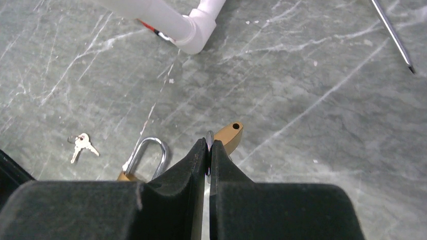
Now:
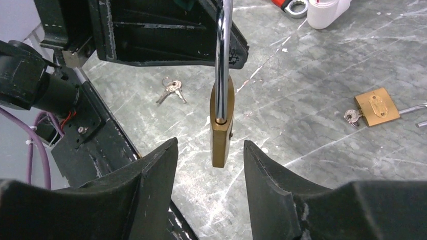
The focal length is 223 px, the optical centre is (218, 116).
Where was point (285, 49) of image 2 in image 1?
[171, 80]
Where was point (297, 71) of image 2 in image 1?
[188, 102]
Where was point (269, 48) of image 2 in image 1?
[157, 81]
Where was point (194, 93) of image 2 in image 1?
[103, 144]
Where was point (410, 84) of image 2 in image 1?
[285, 98]
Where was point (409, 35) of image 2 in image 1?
[277, 44]
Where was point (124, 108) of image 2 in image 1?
[45, 171]
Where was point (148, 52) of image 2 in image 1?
moved
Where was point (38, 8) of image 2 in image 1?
moved
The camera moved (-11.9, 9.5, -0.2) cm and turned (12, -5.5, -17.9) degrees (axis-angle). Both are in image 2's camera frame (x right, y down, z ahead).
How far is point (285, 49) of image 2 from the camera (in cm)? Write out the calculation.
In image 1: (171, 80)
Lens distortion: small
Without the rotation = (171, 80) rotated by (-12, 5.5, 17.9) degrees = (199, 117)
Shift in x = 199 − 285 = -86 px
Pixels from centre = 199 − 218 = -19 px
Depth = (focal length × move right − pixels from centre × move ahead) / shift = (223 × (-11.9) − (-19) × (-0.2)) / (-86) = (-2653.7 − 3.8) / (-86) = -2657.5 / (-86) = 30.9 cm
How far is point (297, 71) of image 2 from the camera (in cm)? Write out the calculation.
In image 1: (188, 102)
Lens distortion: small
Without the rotation = (188, 102) rotated by (-12, 5.5, 17.9) degrees = (208, 143)
Shift in x = 208 − 297 = -89 px
Pixels from centre = 208 − 218 = -10 px
Depth = (focal length × move right − pixels from centre × move ahead) / shift = (223 × (-11.9) − (-10) × (-0.2)) / (-89) = (-2653.7 − 2) / (-89) = -2655.7 / (-89) = 29.8 cm
